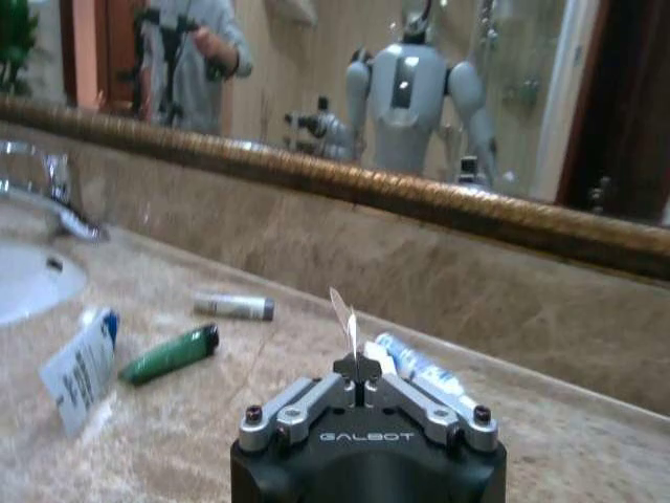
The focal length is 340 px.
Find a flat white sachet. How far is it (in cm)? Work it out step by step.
Position in the image: (80, 368)
Edge pixels: (57, 405), (118, 315)
Size in pixels = √((118 - 57)² + (405 - 315)²) = 109 px
Actual size ≈ 10.0 cm
Distance from the camera = focal length · actual size / size in pixels = 340 · 10.0 / 109 = 31.2 cm
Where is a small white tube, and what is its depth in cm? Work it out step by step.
Position in the image: (232, 306)
Edge pixels: (194, 303), (273, 309)
Size in pixels = √((273 - 194)² + (309 - 303)²) = 79 px
Actual size ≈ 11.5 cm
Distance from the camera = focal length · actual size / size in pixels = 340 · 11.5 / 79 = 49.5 cm
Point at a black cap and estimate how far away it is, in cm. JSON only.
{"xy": [213, 336], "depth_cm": 39.8}
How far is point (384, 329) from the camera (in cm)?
52.3
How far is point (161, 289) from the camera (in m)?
0.529
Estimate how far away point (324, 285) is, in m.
0.571
